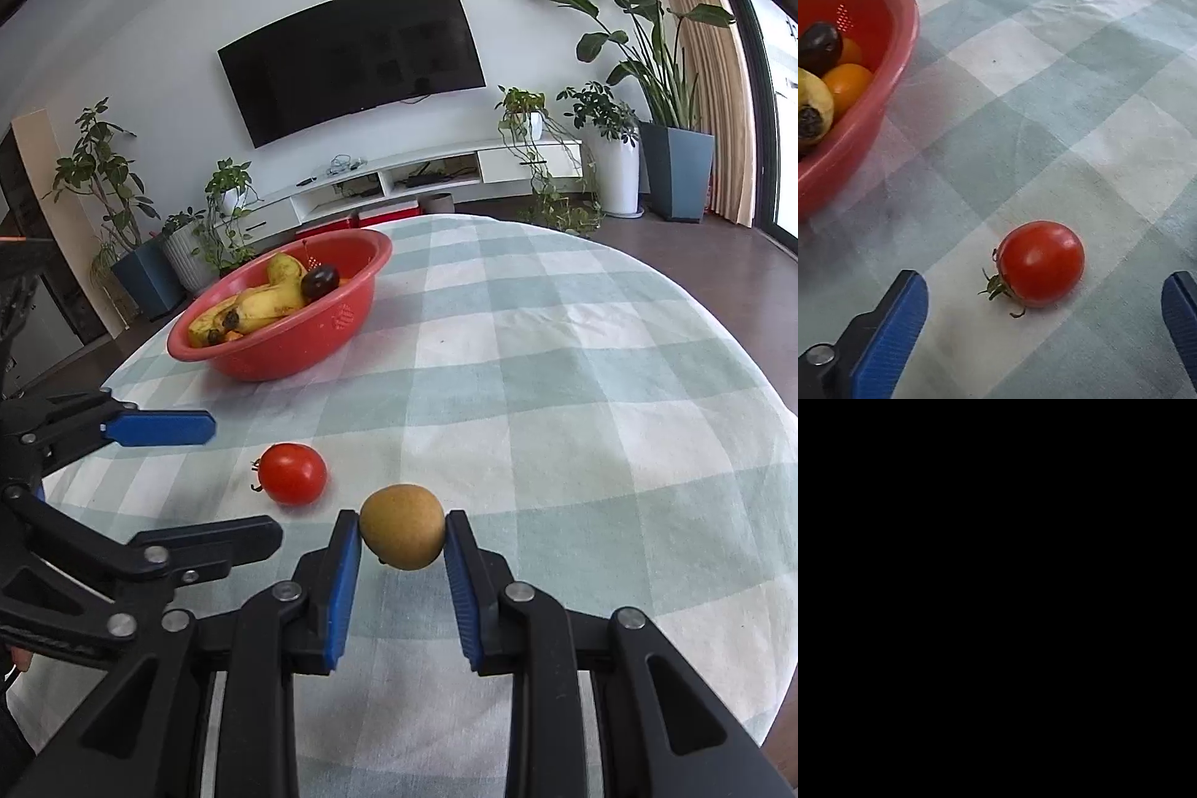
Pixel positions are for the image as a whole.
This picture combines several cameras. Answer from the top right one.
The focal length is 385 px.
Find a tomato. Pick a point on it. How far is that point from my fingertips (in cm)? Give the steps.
Where the fingertips would meet: at (1042, 277), depth ≈ 13.1 cm
Tomato: at (1038, 262), depth ≈ 14.2 cm
Forward = object depth − fingertip depth = 14.2 − 13.1 = 1.1 cm
Right of the fingertips ≈ -0.1 cm
Down from the fingertips ≈ -0.3 cm
Distance = √(forward² + right² + down²) = √(1.1² + (-0.1)² + (-0.3)²) = 1.1 cm
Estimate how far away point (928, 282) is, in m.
0.164
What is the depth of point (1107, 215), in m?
0.182
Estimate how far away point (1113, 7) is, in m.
0.280
